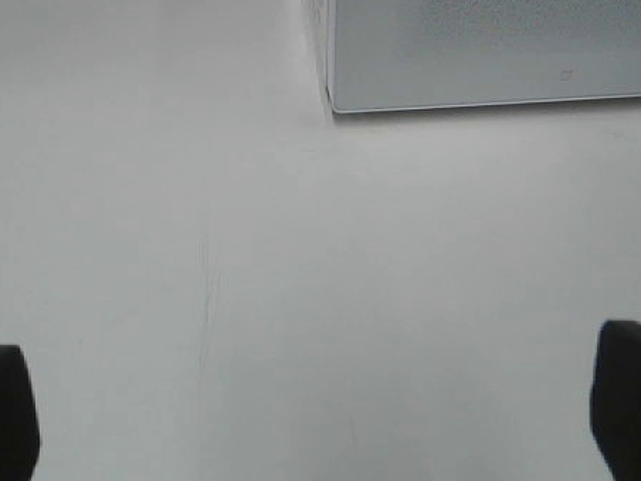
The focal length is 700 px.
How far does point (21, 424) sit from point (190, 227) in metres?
0.365

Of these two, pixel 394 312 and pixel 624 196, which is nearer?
pixel 394 312

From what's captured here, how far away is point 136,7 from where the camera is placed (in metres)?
0.644

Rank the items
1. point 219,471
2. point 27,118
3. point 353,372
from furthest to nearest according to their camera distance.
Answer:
point 27,118 → point 353,372 → point 219,471

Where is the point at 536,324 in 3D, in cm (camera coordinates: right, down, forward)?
(13.0, 5.0, 42.7)

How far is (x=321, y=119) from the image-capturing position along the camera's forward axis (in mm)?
545

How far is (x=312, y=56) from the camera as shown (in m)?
0.596

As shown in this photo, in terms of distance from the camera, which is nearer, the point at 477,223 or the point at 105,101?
the point at 477,223

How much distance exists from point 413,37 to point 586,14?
0.388 feet

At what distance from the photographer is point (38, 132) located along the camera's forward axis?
539 mm

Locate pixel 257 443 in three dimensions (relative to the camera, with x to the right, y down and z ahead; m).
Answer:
(-0.034, 0.109, 0.382)

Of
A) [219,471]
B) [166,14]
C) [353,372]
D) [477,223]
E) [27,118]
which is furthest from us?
[166,14]

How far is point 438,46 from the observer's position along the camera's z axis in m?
0.487

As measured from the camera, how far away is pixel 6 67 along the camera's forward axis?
1.937ft

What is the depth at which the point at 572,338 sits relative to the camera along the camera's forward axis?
42.0 centimetres

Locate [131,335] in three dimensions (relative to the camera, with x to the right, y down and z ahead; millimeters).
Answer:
(-114, 57, 425)

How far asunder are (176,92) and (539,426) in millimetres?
370

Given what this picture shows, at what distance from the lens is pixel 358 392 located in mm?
400

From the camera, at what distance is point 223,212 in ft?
1.593

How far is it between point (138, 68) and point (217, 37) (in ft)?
0.251

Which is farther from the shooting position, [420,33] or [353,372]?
[420,33]

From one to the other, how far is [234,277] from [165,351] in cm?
6.5

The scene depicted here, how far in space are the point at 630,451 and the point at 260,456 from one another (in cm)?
28.9
